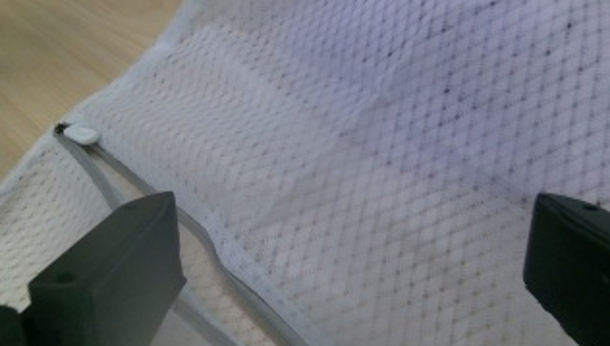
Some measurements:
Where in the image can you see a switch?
no switch in view
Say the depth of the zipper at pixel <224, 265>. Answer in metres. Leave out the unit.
0.179
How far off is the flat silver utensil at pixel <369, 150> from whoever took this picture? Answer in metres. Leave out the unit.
flat silver utensil not found
